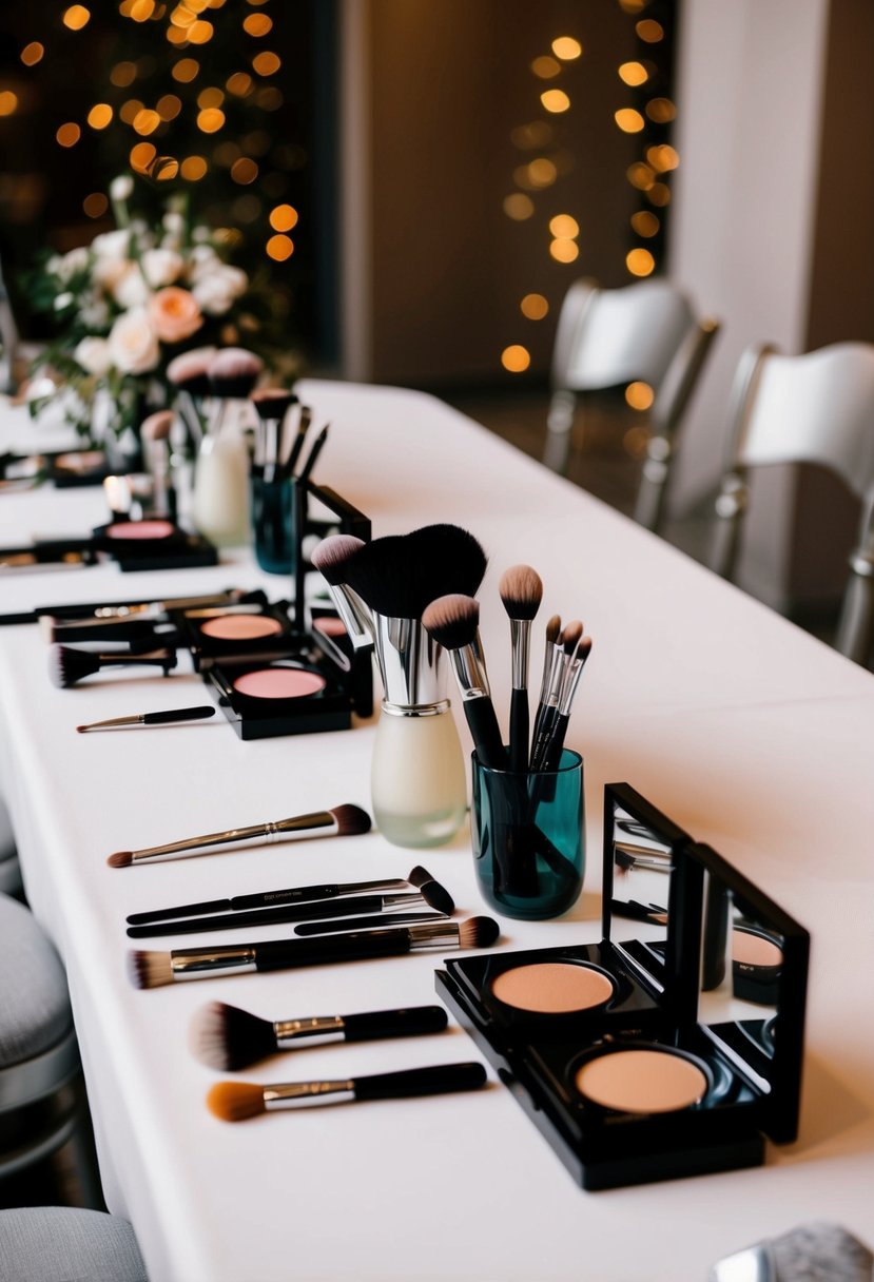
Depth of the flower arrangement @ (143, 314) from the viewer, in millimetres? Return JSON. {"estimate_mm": 1806}
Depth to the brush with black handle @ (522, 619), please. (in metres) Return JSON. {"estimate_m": 1.024}
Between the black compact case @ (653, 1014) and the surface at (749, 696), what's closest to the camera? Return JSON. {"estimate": "black compact case @ (653, 1014)"}
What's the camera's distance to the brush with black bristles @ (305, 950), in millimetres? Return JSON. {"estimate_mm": 1012}
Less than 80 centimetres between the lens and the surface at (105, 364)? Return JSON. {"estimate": false}
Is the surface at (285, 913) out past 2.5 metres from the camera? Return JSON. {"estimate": false}
